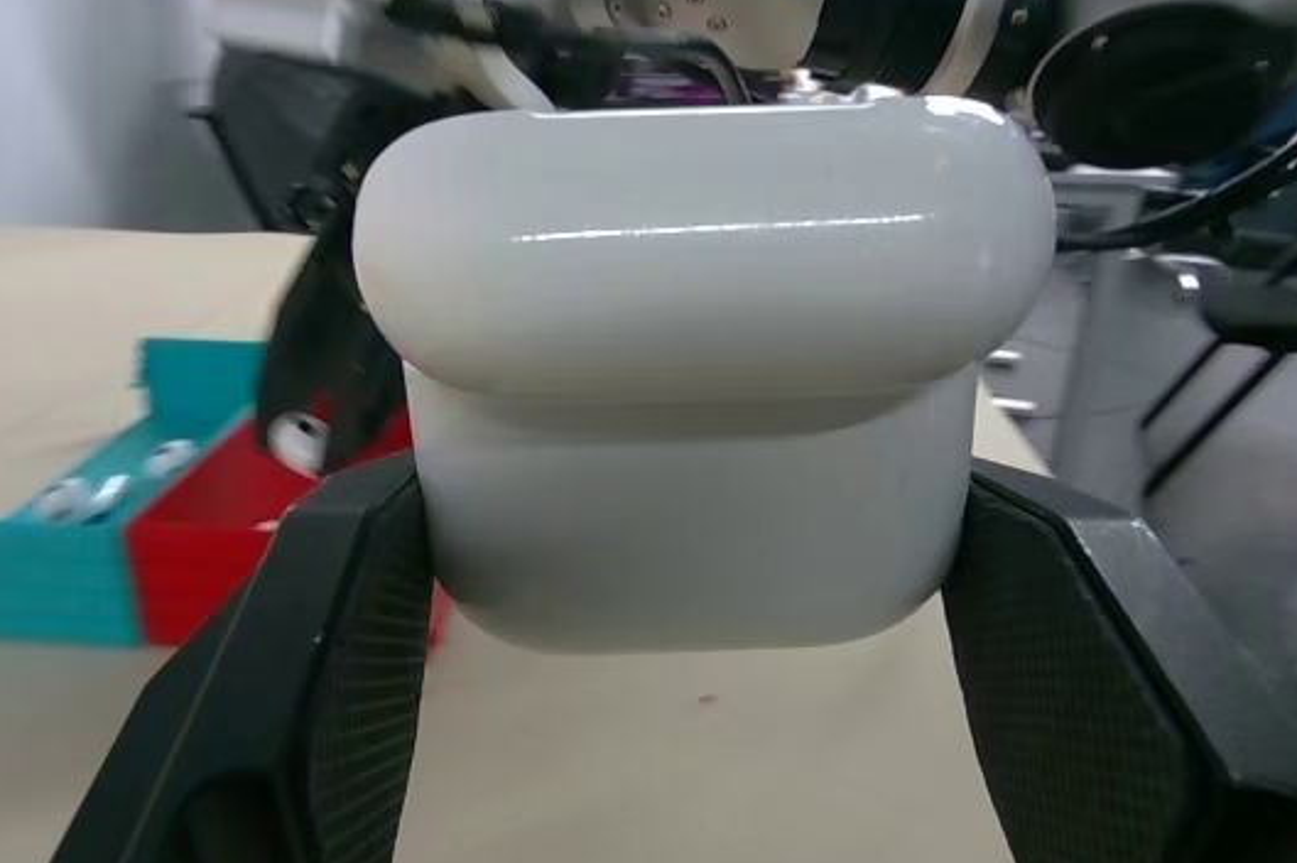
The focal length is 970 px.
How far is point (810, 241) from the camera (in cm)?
7.0
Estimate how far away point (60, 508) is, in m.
0.324
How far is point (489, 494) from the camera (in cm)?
8.4
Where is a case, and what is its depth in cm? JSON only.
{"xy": [695, 356], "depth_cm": 7.3}
